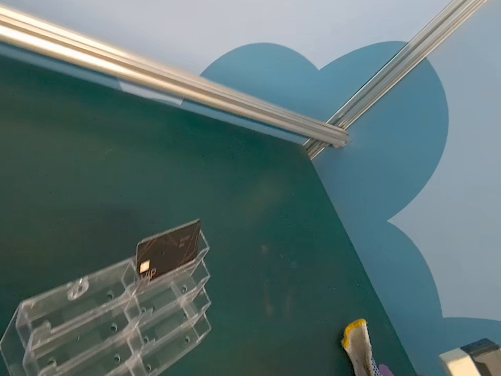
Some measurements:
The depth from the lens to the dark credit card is 0.371 m.
